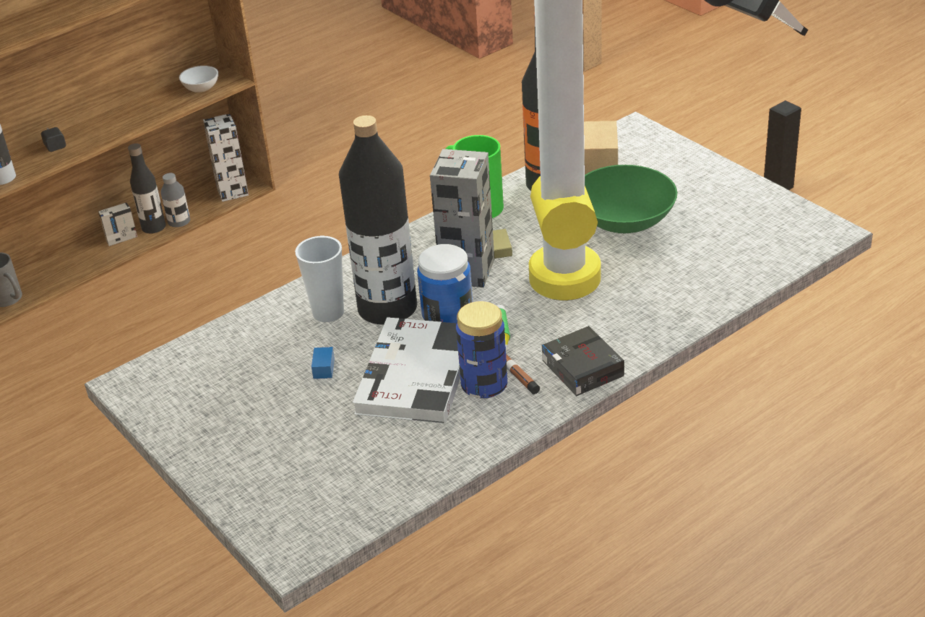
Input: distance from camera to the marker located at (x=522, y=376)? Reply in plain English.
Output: Roughly 1.87 m from the viewpoint.
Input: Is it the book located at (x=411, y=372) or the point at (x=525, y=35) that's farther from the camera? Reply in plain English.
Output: Looks like the point at (x=525, y=35).
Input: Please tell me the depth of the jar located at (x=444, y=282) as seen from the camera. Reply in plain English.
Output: Close to 1.93 m.
